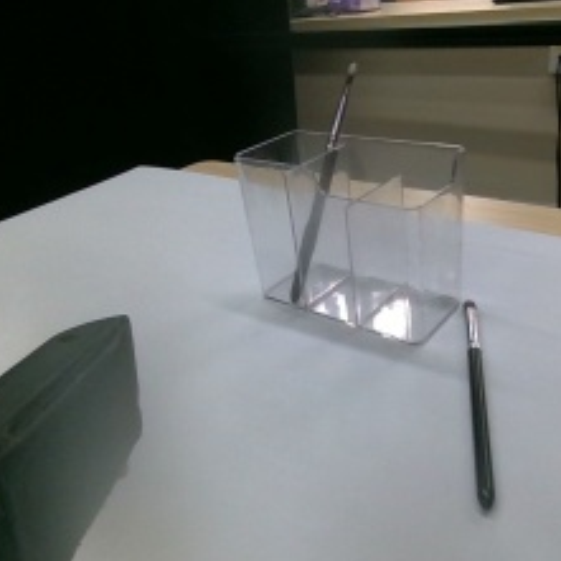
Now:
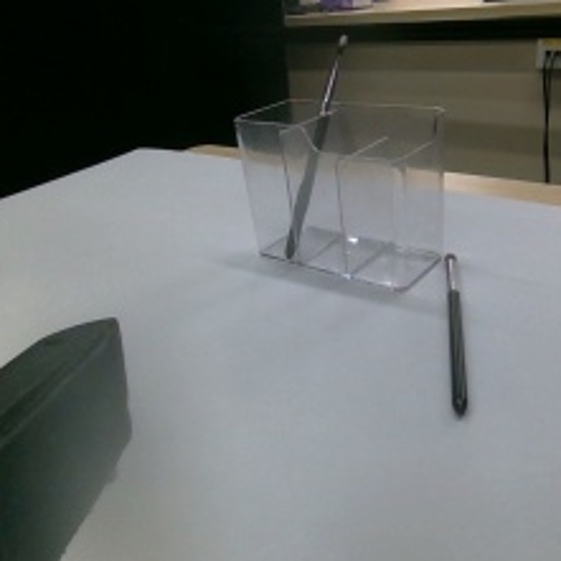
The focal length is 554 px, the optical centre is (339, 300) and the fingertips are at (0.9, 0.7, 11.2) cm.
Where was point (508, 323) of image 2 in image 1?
[535, 388]
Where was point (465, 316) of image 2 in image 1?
[487, 379]
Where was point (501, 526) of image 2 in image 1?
out of view
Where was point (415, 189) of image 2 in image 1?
[431, 234]
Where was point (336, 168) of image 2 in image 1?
[345, 209]
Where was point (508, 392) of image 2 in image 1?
[539, 478]
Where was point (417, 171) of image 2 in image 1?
[434, 216]
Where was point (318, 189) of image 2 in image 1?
[326, 231]
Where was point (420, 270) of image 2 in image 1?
[436, 320]
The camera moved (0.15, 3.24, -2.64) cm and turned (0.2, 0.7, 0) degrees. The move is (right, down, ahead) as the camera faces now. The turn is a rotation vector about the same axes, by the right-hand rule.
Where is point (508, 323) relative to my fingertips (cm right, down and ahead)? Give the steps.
In image 1: (535, 388)
Lens distortion: small
With the camera's turn undone = (535, 388) rotated by (-0.2, -0.7, 0) degrees = (528, 390)
Shift in y = 390 - 323 = 67 px
Pixels from centre = 390 - 300 = 90 px
Depth = (focal length * move down - pixels from centre * move ahead) / shift = (554 * 3.24 - 90 * (-2.64)) / 67 = (1794.96 - (-237.6)) / 67 = 2032.56 / 67 = 30.3 cm
Right of the camera = (x - centre x) * depth / focal length = (508 - 339) * 30.3 / 554 = 9.2 cm
Down from the camera = (y - centre y) * depth / focal length = (323 - 300) * 30.3 / 554 = 1.3 cm
From the fingertips = (right, down, depth) - fingertips = (9.2, 1.3, 30.3) - (0.9, 0.7, 11.2) = (8.3, 0.6, 19.1) cm
Is that point where the fingertips would close? no
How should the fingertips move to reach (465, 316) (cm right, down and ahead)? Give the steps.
In image 1: (487, 379)
Lens distortion: small
With the camera's turn undone = (487, 379) rotated by (-0.2, -0.7, 0) degrees = (480, 381)
Shift in y = 381 - 316 = 65 px
Pixels from centre = 381 - 300 = 81 px
Depth = (focal length * move down - pixels from centre * move ahead) / shift = (554 * 3.24 - 81 * (-2.64)) / 65 = (1794.96 - (-213.84)) / 65 = 2008.8 / 65 = 30.9 cm
Right of the camera = (x - centre x) * depth / focal length = (465 - 339) * 30.9 / 554 = 7.0 cm
Down from the camera = (y - centre y) * depth / focal length = (316 - 300) * 30.9 / 554 = 0.9 cm
From the fingertips = (right, down, depth) - fingertips = (7.0, 0.9, 30.9) - (0.9, 0.7, 11.2) = (6.1, 0.2, 19.7) cm
Is that point where the fingertips would close? no
